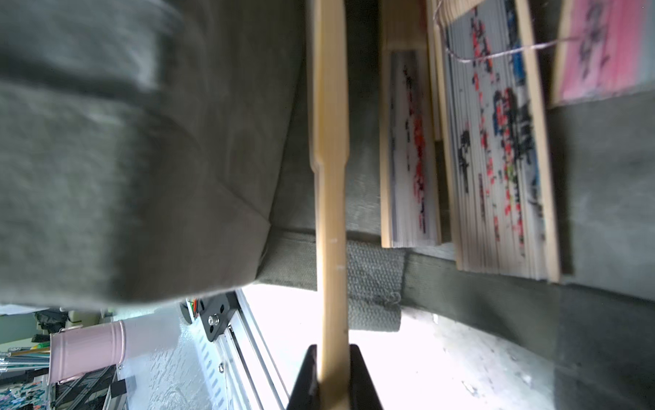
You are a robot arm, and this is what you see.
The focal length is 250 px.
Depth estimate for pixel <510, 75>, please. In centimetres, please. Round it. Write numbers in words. Eleven centimetres
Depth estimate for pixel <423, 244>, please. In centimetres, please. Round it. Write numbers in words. Thirteen centimetres
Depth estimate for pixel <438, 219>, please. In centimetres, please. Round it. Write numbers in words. Thirteen centimetres
